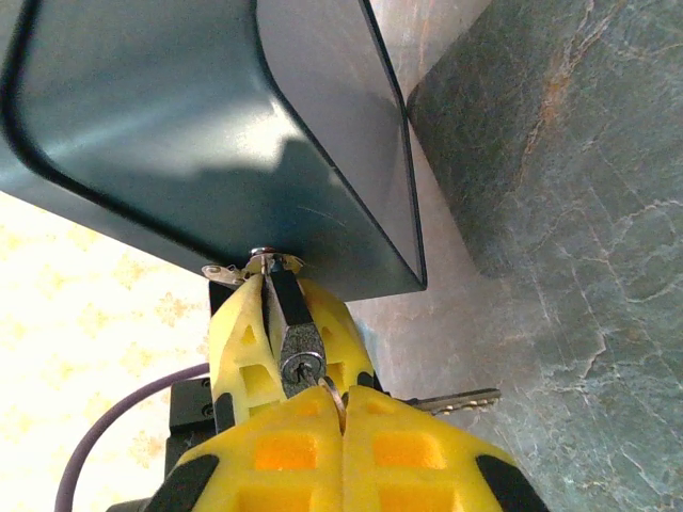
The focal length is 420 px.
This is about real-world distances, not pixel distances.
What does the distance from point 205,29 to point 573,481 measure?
0.566 ft

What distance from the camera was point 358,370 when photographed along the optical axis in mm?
141

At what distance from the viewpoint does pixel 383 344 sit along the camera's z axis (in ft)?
1.341

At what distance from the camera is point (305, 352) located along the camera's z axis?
0.115 m

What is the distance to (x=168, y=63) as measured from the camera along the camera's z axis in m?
0.081

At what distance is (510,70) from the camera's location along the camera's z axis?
14.6 cm

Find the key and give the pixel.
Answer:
(459,401)

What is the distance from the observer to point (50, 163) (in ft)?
0.320

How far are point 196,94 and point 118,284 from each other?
69.7 cm

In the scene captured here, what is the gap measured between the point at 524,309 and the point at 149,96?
141 millimetres

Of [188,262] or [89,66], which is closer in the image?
[89,66]

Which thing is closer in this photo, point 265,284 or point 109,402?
point 265,284

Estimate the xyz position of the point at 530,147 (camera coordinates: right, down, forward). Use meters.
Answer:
(0.063, -0.036, 0.141)

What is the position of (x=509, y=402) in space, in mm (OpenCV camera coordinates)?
(70, 65, 178)

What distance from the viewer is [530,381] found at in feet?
0.525

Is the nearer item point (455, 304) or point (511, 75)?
point (511, 75)

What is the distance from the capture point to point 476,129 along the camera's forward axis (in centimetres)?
17.5

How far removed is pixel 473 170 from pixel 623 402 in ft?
0.346

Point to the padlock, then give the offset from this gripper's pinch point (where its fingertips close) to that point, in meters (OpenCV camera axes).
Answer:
(302,361), offset (-0.012, -0.005, 0.022)
